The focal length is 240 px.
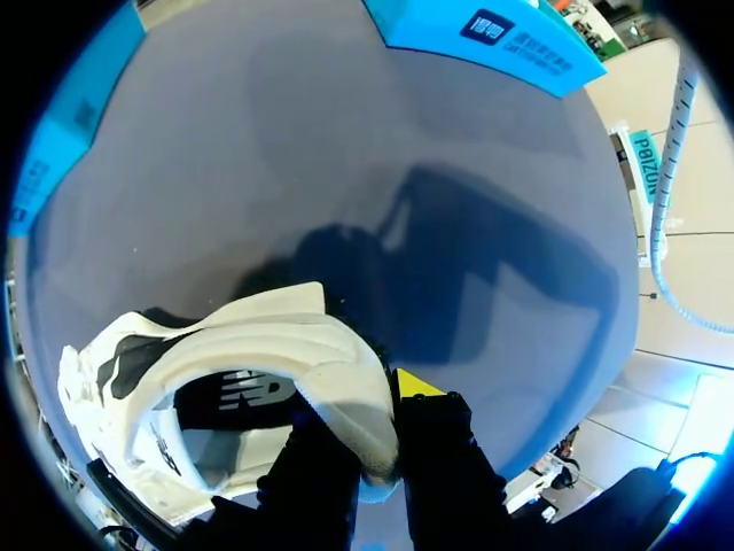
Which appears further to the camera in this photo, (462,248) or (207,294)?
(462,248)

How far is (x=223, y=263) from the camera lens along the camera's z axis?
0.508 ft

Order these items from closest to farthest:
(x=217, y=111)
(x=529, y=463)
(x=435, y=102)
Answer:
(x=217, y=111)
(x=435, y=102)
(x=529, y=463)

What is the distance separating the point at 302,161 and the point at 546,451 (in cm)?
55.3

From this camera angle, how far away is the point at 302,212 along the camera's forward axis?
170mm

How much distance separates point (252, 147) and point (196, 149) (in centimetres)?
5.8

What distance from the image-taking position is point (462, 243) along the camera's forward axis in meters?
0.207

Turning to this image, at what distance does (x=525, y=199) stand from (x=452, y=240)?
120mm

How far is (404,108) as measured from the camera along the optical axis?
0.188 meters

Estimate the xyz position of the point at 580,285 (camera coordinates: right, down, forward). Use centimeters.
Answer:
(29.1, 0.4, 26.7)

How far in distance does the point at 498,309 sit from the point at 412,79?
0.849 ft

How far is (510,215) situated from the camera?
0.223 m

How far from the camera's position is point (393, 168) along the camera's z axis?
0.187 meters

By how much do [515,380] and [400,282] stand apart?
0.185 metres

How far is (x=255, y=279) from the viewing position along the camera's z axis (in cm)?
16.2

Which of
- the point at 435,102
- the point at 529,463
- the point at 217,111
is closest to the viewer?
the point at 217,111

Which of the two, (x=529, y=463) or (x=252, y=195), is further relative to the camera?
(x=529, y=463)

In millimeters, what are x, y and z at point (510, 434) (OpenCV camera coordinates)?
(171, 202, 241)

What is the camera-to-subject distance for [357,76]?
0.570 feet

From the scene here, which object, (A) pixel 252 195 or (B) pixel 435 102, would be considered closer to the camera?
(A) pixel 252 195

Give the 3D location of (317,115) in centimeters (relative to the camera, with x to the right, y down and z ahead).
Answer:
(-5.7, -14.5, 16.8)

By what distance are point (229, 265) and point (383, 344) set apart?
0.448 feet

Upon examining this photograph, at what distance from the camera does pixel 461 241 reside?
20.6 centimetres
